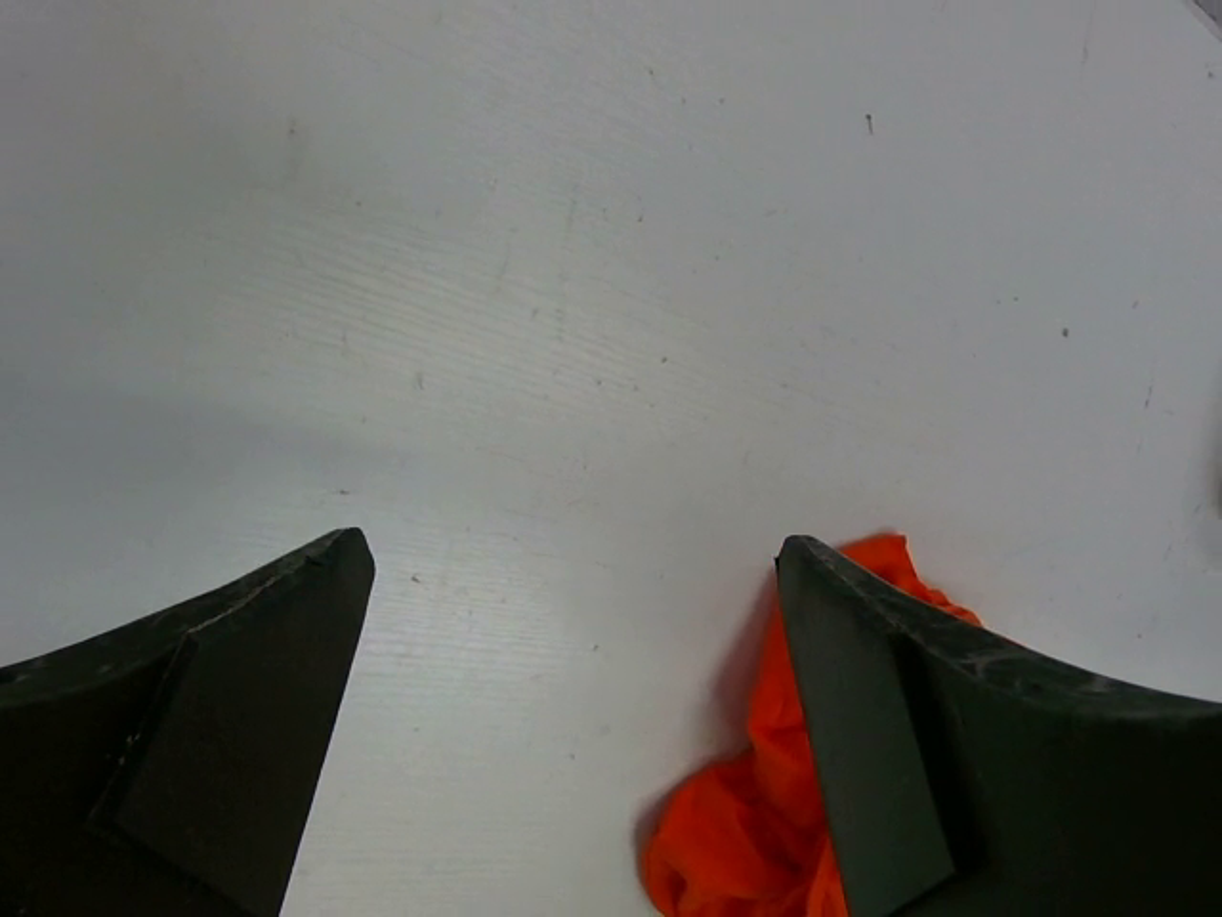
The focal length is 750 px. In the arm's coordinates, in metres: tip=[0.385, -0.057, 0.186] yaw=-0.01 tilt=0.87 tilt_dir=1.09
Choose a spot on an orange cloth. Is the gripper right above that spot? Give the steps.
Orange cloth: pixel (739, 845)
Going straight down, the gripper lands at: (384, 456)
Gap right in the image ≈ 0.159 m
Gap up in the image ≈ -0.200 m
Image right, in the arm's axes = (cos(yaw), sin(yaw)) = (cos(-0.01), sin(-0.01)) = (1.000, -0.010)
Image up, in the arm's axes = (-sin(yaw), cos(yaw)) = (0.010, 1.000)
Move = gap right × image right + gap up × image up = 0.159 × (1.000, -0.010) + (-0.200) × (0.010, 1.000) = (0.157, -0.202) m
Target = tip + move = (0.385, -0.057) + (0.157, -0.202) = (0.542, -0.259) m
Length of the move = √(0.157² + (-0.202)²) = 0.256 m
Lined up (within 0.02 m)? 0.256 ≥ 0.02, so no
